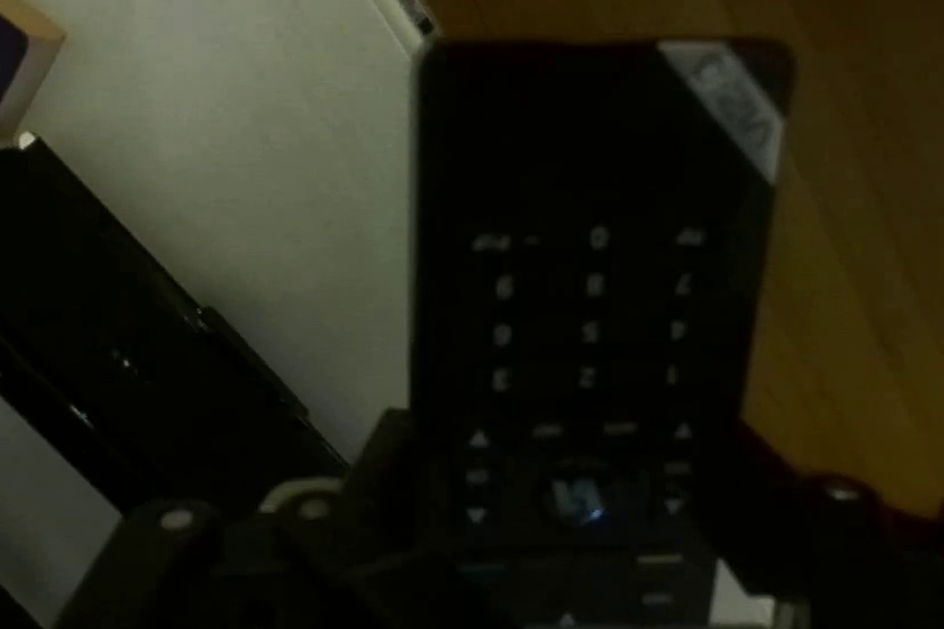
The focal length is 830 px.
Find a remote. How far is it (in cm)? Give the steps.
Position in the image: (602, 146)
Endpoints: (414, 331), (749, 339)
Apparent size = sqrt((749 - 414)^2 + (339 - 331)^2) = 335 px
True size: about 5.6 cm
Distance from the camera = focal length * true size / apparent size = 830 * 5.6 / 335 = 13.9 cm
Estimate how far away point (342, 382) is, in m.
0.362
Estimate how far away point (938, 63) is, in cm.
82.4
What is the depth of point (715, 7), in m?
0.835
